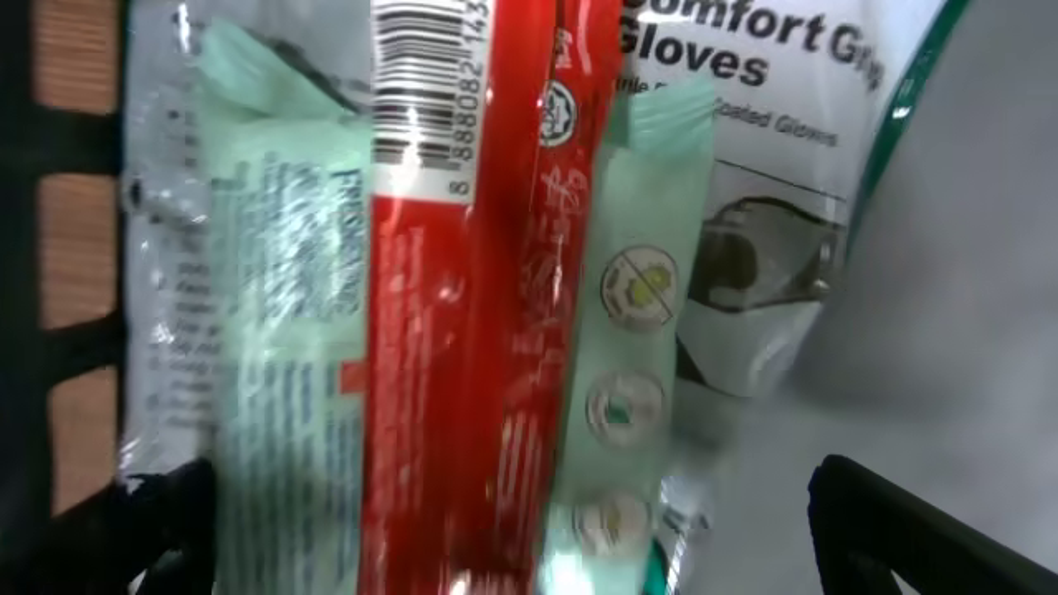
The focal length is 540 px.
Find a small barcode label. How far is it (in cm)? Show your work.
Location: (432, 32)
Endpoints: (374, 101), (485, 101)
Size in the image = 485 - 374 = 111 px
Physical size ≈ 1.3 cm
Depth = focal length · physical size / size in the image = 540 · 1.3 / 111 = 6.3 cm
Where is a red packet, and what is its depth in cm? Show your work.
Location: (483, 180)
Endpoints: (371, 294), (575, 299)
Size in the image = √((575 - 371)² + (299 - 294)²) = 204 px
Physical size ≈ 2.6 cm
Depth = focal length · physical size / size in the image = 540 · 2.6 / 204 = 6.9 cm
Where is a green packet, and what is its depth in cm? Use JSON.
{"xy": [285, 141], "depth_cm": 7.5}
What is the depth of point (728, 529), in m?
0.118
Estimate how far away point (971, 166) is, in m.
0.099
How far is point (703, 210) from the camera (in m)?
0.081
